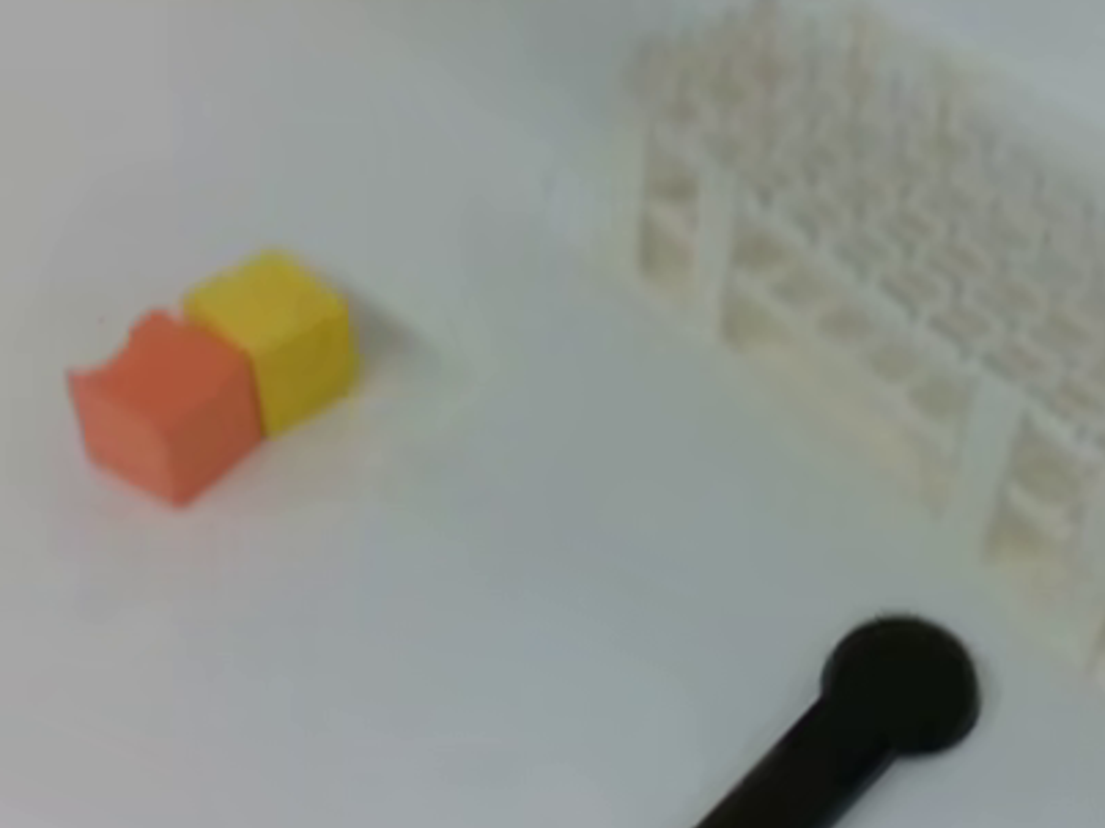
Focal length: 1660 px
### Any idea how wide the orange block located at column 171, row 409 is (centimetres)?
5.1 centimetres

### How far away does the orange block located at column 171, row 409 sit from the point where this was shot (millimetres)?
454 millimetres

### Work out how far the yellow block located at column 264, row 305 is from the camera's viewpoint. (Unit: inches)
19.1 inches

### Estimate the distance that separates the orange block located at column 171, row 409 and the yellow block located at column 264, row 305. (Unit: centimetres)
4.9 centimetres

